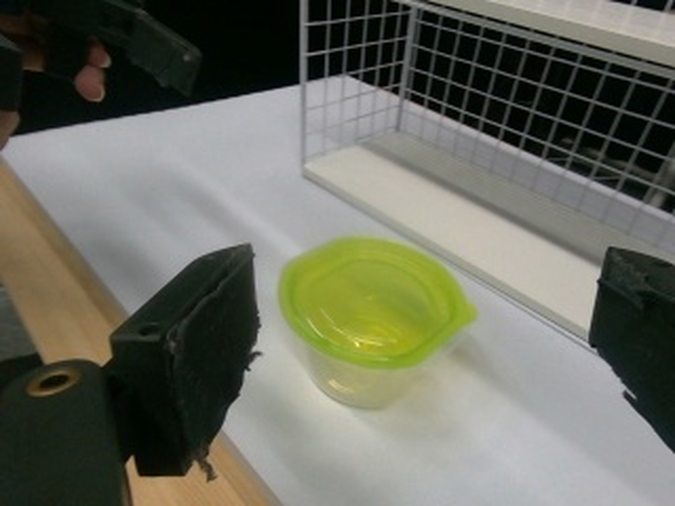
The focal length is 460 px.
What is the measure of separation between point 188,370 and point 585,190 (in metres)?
0.476

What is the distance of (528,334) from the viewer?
0.325 metres

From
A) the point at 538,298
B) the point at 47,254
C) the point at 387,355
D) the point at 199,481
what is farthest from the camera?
the point at 47,254

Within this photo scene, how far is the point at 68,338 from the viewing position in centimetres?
32.6

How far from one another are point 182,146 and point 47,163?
0.421ft

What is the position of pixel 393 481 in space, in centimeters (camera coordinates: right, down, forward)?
(3.0, 12.1, 23.9)

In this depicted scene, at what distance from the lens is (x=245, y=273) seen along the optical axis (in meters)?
0.091

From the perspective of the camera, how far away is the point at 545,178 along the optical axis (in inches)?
19.63

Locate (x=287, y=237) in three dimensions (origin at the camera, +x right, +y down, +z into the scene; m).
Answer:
(-0.042, -0.014, 0.404)

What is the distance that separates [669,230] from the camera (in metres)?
0.420

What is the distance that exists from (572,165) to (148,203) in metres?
0.472

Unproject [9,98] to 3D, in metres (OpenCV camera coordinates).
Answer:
(-0.148, -0.070, 0.220)

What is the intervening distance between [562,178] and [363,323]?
0.316m

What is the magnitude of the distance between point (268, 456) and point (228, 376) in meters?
0.187

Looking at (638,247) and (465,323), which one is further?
(638,247)

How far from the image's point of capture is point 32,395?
6.2 centimetres

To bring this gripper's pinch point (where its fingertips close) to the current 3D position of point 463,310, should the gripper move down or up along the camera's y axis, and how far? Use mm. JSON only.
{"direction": "down", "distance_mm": 24}

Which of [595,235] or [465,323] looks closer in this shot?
[465,323]

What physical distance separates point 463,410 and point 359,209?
0.225 m

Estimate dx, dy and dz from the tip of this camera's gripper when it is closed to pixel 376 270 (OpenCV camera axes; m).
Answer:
(0.006, 0.003, 0.174)

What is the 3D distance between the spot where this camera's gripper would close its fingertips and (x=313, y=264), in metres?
0.174

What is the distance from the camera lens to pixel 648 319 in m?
0.076

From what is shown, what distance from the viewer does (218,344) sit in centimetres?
8.0

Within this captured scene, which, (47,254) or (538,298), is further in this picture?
(47,254)

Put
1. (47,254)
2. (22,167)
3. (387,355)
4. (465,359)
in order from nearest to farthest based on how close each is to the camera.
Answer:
1. (387,355)
2. (465,359)
3. (47,254)
4. (22,167)

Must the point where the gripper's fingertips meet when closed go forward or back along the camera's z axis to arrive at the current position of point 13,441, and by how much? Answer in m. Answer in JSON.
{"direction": "back", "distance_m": 0.057}

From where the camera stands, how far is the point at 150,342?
2.56 inches
